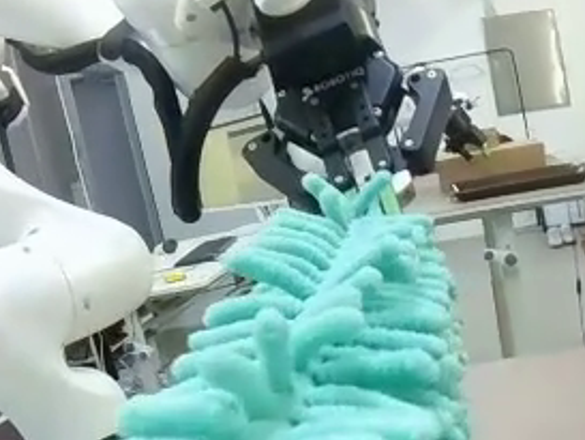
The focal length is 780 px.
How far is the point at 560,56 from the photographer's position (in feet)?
17.93

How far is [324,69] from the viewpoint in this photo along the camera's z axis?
0.47 m

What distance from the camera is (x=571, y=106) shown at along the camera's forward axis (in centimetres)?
551.0

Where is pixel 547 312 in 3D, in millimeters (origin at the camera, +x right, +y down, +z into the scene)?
(1295, 442, 3754)

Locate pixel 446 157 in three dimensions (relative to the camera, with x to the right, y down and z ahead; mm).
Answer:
(480, -202, 2389)

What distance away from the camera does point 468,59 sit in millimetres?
5437

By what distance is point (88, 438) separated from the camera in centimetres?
70.3

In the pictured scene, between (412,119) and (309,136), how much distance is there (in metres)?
0.07

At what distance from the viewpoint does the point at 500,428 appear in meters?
0.67

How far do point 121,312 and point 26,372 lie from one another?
125 millimetres

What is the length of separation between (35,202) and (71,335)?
0.14m

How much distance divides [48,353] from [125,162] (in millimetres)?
5477

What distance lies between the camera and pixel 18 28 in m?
0.69

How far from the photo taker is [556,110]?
18.069 ft

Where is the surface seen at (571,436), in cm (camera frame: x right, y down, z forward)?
(24.4, 18.3, 62.2)

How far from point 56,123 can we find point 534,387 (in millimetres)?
5296

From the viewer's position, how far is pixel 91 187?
18.455 ft
